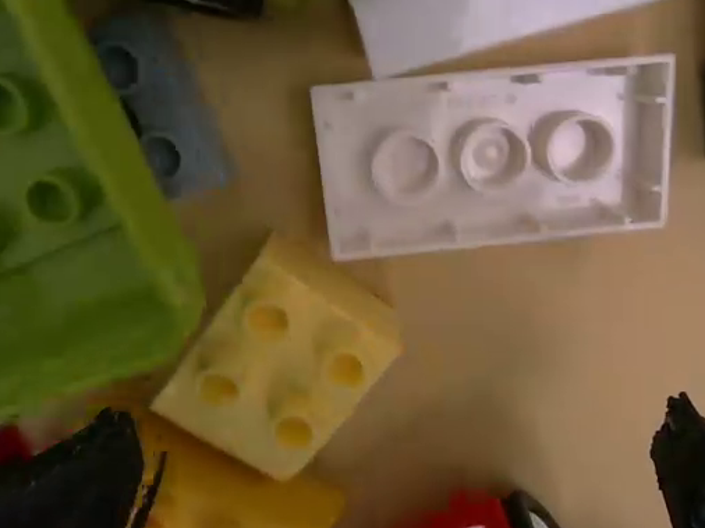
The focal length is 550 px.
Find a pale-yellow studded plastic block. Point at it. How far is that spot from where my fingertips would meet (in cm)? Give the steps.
Where the fingertips would meet: at (390, 442), depth ≈ 9.5 cm
Pale-yellow studded plastic block: at (300, 340), depth ≈ 10.2 cm
Forward = object depth − fingertip depth = 10.2 − 9.5 = 0.7 cm
Right of the fingertips ≈ -1.7 cm
Down from the fingertips ≈ -1.6 cm
Distance = √(forward² + right² + down²) = √(0.7² + (-1.7)² + (-1.6)²) = 2.4 cm
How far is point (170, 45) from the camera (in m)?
0.100
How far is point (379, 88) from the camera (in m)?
0.097
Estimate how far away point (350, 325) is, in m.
0.102
